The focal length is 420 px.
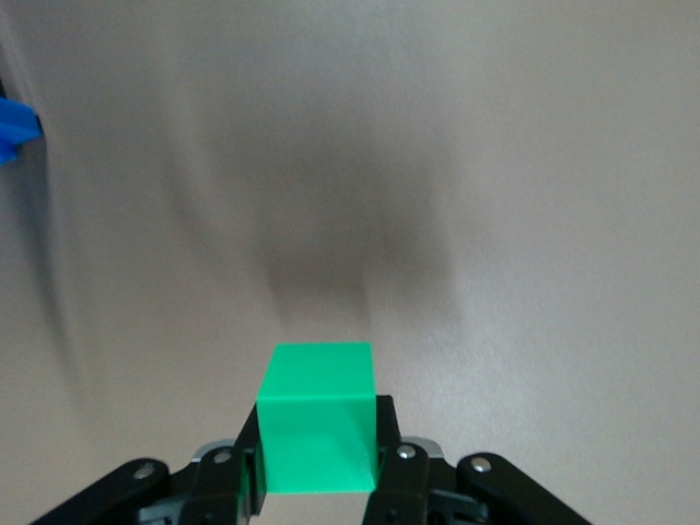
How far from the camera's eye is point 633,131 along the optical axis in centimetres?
20.8

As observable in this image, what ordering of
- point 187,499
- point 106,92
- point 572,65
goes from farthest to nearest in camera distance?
point 106,92, point 572,65, point 187,499

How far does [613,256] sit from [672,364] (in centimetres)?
6.3

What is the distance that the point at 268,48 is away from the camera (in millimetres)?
227

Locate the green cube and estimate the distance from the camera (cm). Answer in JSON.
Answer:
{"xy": [317, 428], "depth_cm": 12.2}

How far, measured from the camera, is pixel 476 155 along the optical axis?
0.218m

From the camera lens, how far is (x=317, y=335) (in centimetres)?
23.6

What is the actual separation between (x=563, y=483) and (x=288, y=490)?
0.568 feet

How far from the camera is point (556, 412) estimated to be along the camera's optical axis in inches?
8.77

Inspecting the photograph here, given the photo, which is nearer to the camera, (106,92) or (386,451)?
(386,451)

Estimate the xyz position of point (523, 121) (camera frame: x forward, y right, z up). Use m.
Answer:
(0.214, 0.087, 0.072)

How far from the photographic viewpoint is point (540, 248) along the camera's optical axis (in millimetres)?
218

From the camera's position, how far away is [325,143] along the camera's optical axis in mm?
227

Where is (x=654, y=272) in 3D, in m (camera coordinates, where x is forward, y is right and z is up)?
(0.212, 0.152, -0.004)

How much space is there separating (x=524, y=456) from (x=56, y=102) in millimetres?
332

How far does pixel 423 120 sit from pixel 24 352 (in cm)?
27.5

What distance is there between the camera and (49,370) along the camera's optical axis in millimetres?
258

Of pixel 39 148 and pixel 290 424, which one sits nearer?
pixel 290 424
